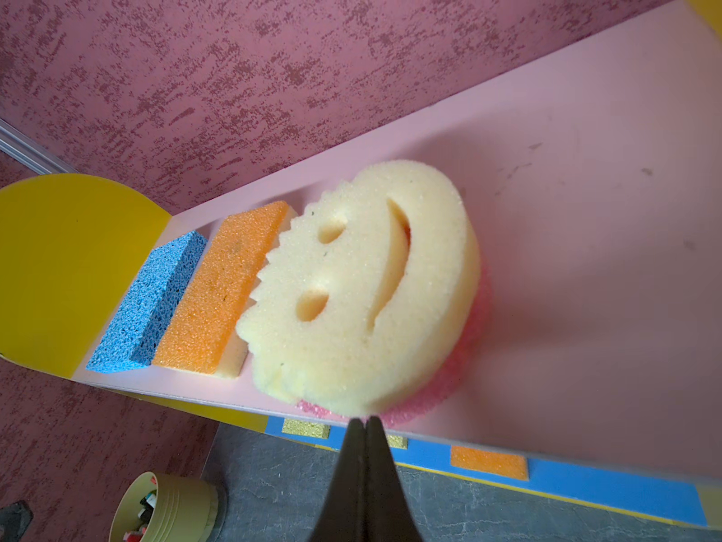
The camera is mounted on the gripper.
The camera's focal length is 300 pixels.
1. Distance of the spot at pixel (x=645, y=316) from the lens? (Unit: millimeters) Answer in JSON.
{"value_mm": 95}
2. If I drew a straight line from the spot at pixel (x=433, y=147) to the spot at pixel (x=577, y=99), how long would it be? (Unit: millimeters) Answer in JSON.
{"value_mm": 75}
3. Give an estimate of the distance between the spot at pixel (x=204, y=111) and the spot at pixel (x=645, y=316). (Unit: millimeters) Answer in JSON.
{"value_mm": 504}
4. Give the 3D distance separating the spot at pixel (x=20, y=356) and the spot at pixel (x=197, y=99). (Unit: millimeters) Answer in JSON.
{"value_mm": 331}
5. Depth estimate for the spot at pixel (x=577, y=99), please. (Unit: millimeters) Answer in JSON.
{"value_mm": 151}
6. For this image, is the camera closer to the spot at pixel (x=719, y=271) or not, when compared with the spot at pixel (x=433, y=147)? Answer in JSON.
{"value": true}
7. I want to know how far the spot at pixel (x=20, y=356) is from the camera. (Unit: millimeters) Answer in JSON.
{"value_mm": 276}
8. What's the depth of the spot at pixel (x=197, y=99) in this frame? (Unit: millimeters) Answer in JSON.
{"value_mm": 408}
